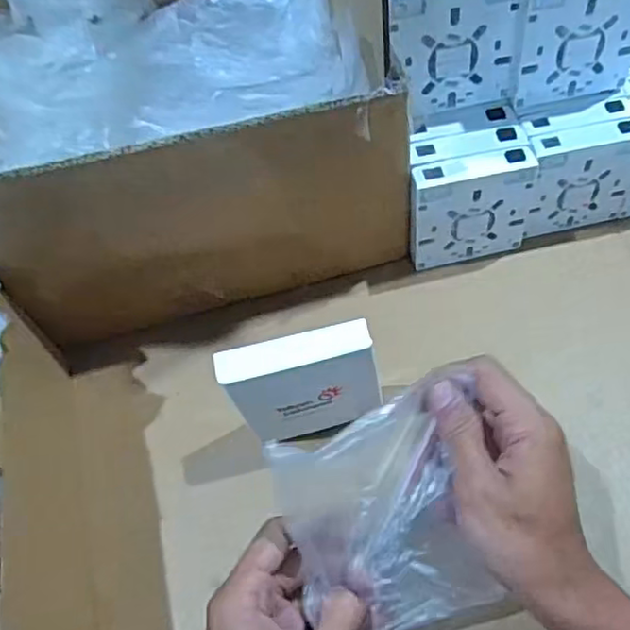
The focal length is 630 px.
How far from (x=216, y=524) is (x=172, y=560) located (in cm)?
3.2

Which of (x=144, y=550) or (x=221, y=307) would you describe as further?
(x=221, y=307)

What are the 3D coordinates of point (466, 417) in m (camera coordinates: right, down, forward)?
(0.077, 0.052, 0.306)

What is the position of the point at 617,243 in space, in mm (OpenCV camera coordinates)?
(244, -57, 479)

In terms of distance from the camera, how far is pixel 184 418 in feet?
1.44

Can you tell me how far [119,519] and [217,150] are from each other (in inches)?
8.95

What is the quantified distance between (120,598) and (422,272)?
296 mm

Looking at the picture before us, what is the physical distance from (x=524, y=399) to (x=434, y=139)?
212mm

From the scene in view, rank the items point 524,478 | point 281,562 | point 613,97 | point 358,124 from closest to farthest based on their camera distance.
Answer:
1. point 524,478
2. point 281,562
3. point 358,124
4. point 613,97

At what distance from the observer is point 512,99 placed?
0.44m

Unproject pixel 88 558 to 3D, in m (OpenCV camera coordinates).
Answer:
(-0.130, 0.147, 0.394)

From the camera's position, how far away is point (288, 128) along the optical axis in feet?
1.22

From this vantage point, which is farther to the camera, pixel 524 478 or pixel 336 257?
pixel 336 257

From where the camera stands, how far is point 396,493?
0.32 meters

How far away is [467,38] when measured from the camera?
0.41 m

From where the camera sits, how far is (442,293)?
1.555 feet

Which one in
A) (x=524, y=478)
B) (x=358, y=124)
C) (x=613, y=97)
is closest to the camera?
(x=524, y=478)

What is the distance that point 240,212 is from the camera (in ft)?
1.38

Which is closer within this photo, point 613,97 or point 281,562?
point 281,562

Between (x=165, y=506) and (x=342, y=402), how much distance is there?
0.13 meters

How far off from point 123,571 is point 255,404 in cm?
12.5

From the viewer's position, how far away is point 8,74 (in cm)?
52.0

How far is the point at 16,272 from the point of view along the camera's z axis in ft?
1.36
